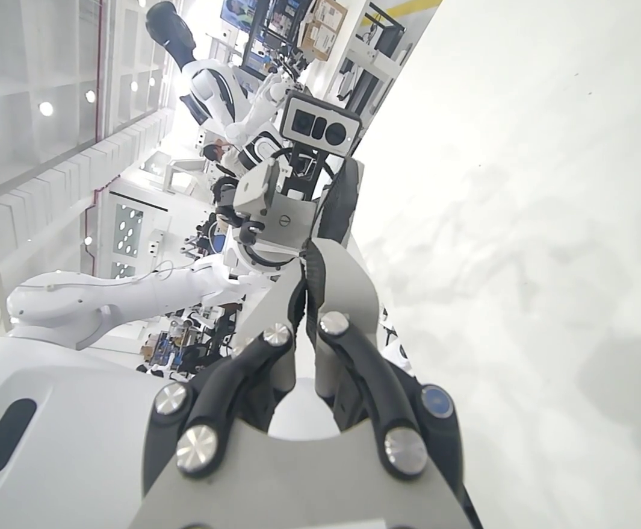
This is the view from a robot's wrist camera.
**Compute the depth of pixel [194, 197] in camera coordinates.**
498.7 cm

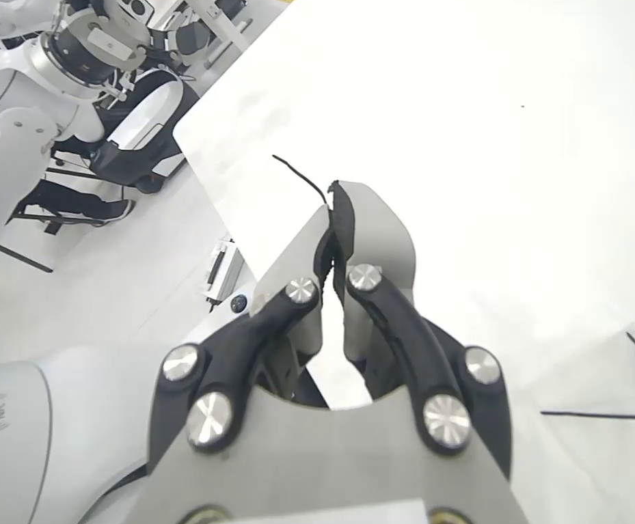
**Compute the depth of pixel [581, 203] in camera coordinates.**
24.7 cm

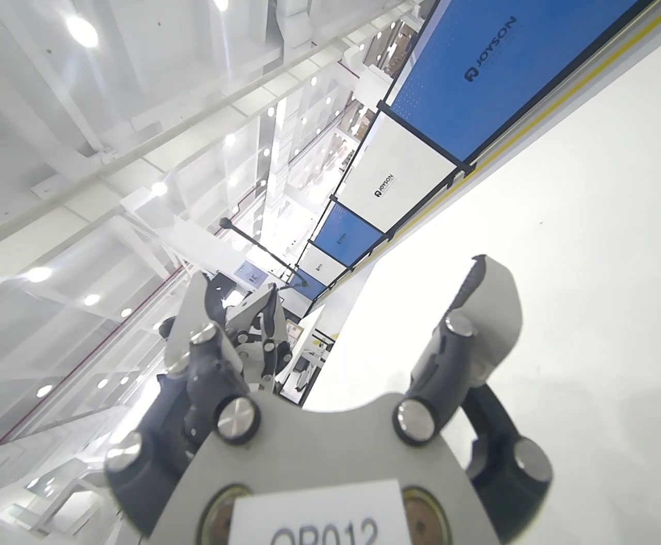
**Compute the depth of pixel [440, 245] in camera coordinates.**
46.4 cm

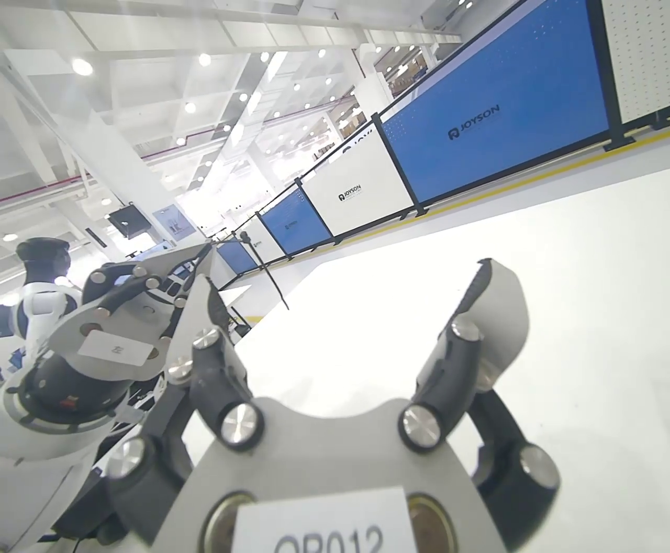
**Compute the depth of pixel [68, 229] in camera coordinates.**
471.8 cm

